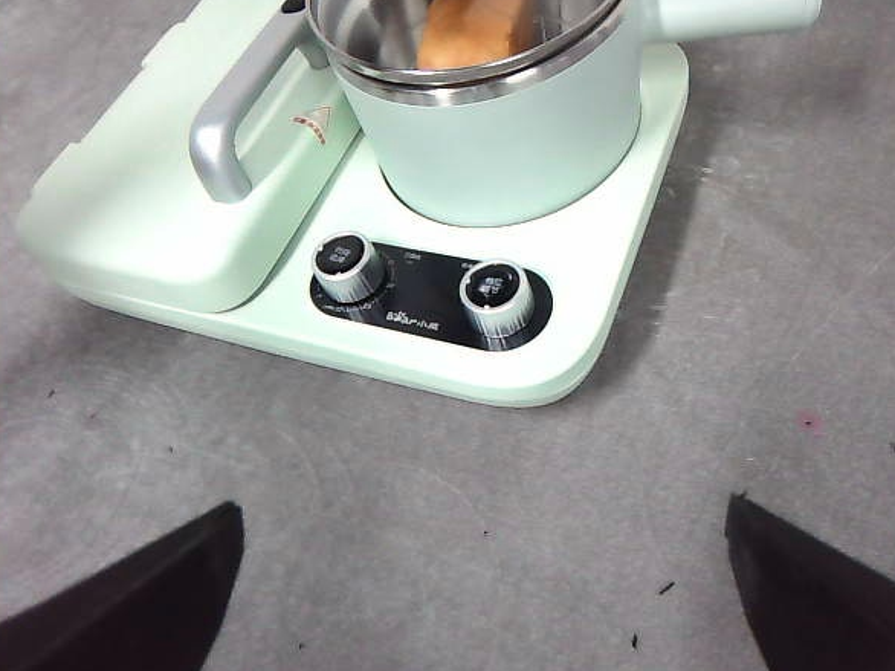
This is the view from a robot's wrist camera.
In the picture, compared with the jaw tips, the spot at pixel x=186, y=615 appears lower.
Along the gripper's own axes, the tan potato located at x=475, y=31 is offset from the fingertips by 0 centimetres left, 10 centimetres up and 25 centimetres forward.
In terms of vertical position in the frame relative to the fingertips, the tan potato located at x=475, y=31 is further up.
